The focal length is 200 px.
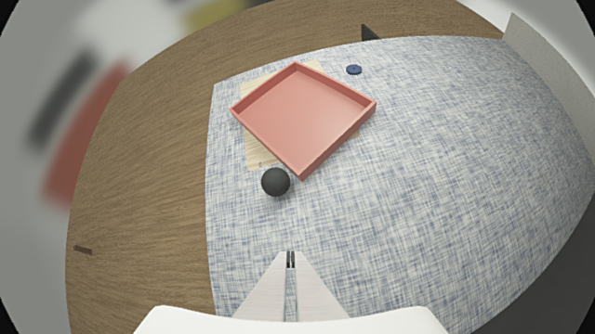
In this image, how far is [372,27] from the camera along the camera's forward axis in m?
2.104

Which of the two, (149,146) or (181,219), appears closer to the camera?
(181,219)

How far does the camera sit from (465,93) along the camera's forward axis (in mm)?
433

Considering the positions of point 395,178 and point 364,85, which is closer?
point 395,178

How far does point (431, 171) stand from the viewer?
0.366 metres

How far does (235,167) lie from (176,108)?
2.249 metres

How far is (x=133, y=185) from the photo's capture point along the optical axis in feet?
5.639

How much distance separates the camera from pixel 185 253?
1263 millimetres

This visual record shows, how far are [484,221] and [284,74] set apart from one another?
652 millimetres

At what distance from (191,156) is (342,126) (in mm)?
1616

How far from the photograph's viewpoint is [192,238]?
130.7 cm

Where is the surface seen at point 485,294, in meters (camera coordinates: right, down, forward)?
(0.380, 0.258, 0.219)

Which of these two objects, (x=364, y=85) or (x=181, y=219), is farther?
(x=181, y=219)

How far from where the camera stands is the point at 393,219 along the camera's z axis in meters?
0.345

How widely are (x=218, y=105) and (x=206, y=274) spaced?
1.163m

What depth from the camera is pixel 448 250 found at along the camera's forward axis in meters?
0.288

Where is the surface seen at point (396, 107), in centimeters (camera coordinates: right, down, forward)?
(25.2, -15.2, 45.6)
